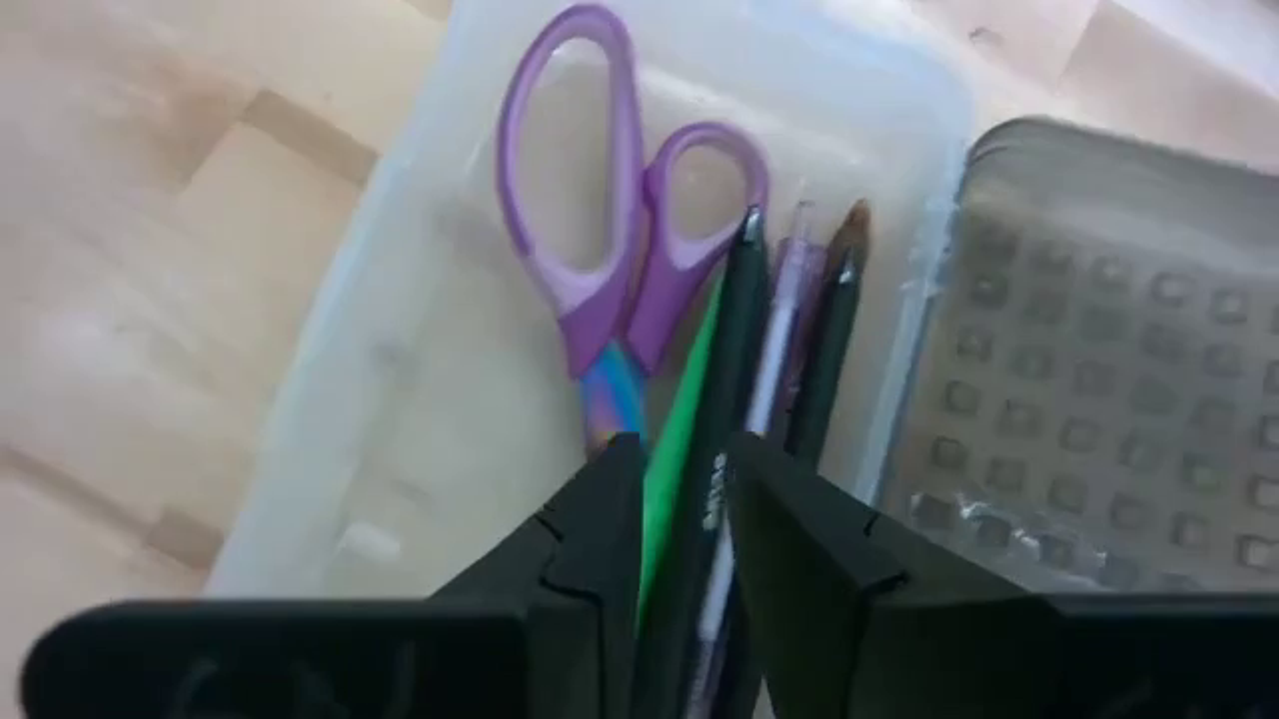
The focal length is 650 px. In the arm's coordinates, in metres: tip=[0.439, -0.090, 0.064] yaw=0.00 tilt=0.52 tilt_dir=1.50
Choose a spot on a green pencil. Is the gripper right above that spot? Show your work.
Green pencil: pixel (676, 450)
Spot straight below the gripper: (670, 464)
Error right in the image ≈ 0.001 m
Error up in the image ≈ 0.004 m
Image right, in the arm's axes = (cos(yaw), sin(yaw)) = (cos(0.00), sin(0.00)) = (1.000, 0.000)
Image up, in the arm's axes = (-sin(yaw), cos(yaw)) = (0.000, 1.000)
Move = error right × image right + error up × image up = 0.001 × (1.000, 0.000) + 0.004 × (0.000, 1.000) = (0.001, 0.004) m
Goal = tip + move = (0.439, -0.090) + (0.001, 0.004) = (0.440, -0.086) m
Distance to move = √(0.001² + 0.004²) = 0.004 m
Lined up (within 0.02 m)? 0.004 < 0.02, so yes
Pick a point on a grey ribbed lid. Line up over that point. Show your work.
Grey ribbed lid: pixel (1082, 380)
Spot straight below the gripper: (670, 464)
Error right in the image ≈ 0.124 m
Error up in the image ≈ 0.025 m
Image right, in the arm's axes = (cos(yaw), sin(yaw)) = (cos(0.00), sin(0.00)) = (1.000, 0.000)
Image up, in the arm's axes = (-sin(yaw), cos(yaw)) = (0.000, 1.000)
Move = error right × image right + error up × image up = 0.124 × (1.000, 0.000) + 0.025 × (0.000, 1.000) = (0.124, 0.025) m
Goal = tip + move = (0.439, -0.090) + (0.124, 0.025) = (0.563, -0.065) m
Distance to move = √(0.124² + 0.025²) = 0.126 m
Lined up to begin with (within 0.02 m)? 0.126 ≥ 0.02, so no
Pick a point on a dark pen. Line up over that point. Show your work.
Dark pen: pixel (730, 380)
Spot straight below the gripper: (670, 464)
Error right in the image ≈ 0.015 m
Error up in the image ≈ 0.021 m
Image right, in the arm's axes = (cos(yaw), sin(yaw)) = (cos(0.00), sin(0.00)) = (1.000, 0.000)
Image up, in the arm's axes = (-sin(yaw), cos(yaw)) = (0.000, 1.000)
Move = error right × image right + error up × image up = 0.015 × (1.000, 0.000) + 0.021 × (0.000, 1.000) = (0.015, 0.021) m
Goal = tip + move = (0.439, -0.090) + (0.015, 0.021) = (0.454, -0.069) m
Distance to move = √(0.015² + 0.021²) = 0.026 m
Lined up to begin with (within 0.02 m)? 0.026 ≥ 0.02, so no
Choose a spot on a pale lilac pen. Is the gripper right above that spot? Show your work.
Pale lilac pen: pixel (776, 342)
Spot straight below the gripper: (670, 464)
Error right in the image ≈ 0.029 m
Error up in the image ≈ 0.033 m
Image right, in the arm's axes = (cos(yaw), sin(yaw)) = (cos(0.00), sin(0.00)) = (1.000, 0.000)
Image up, in the arm's axes = (-sin(yaw), cos(yaw)) = (0.000, 1.000)
Move = error right × image right + error up × image up = 0.029 × (1.000, 0.000) + 0.033 × (0.000, 1.000) = (0.029, 0.033) m
Goal = tip + move = (0.439, -0.090) + (0.029, 0.033) = (0.468, -0.057) m
Distance to move = √(0.029² + 0.033²) = 0.044 m
Lined up (within 0.02 m)? 0.044 ≥ 0.02, so no
